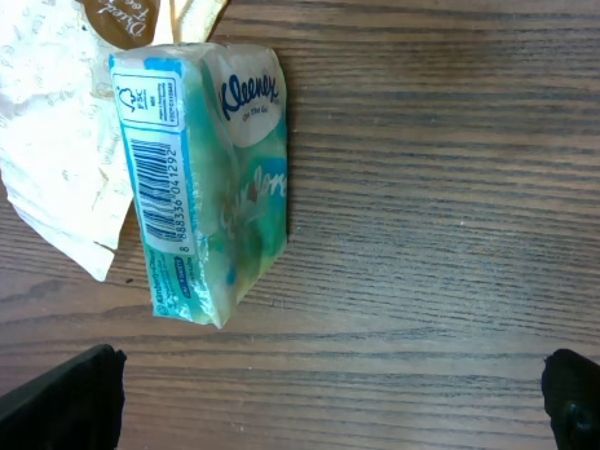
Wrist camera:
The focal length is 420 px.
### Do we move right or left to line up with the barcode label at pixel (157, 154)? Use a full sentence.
Relative to the end effector, the barcode label at pixel (157, 154) falls on the left.

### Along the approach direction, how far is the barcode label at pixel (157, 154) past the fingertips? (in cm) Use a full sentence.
Along where the gripper points, the separation between its tips and the barcode label at pixel (157, 154) is 2.4 cm.

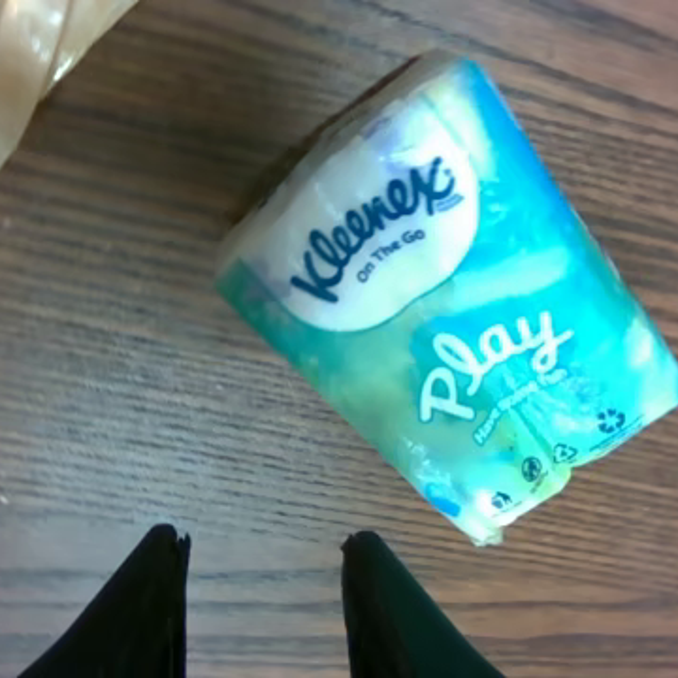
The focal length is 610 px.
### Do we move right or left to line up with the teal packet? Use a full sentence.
Relative to the end effector, the teal packet falls on the right.

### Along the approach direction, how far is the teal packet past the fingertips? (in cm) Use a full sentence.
Along where the gripper points, the separation between its tips and the teal packet is 1.4 cm.

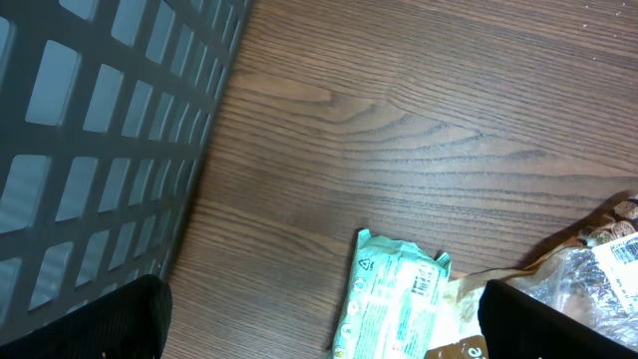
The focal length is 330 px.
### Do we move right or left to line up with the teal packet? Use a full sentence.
Relative to the end effector, the teal packet falls on the right.

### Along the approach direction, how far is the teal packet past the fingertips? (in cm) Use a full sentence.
Along where the gripper points, the separation between its tips and the teal packet is 12.6 cm.

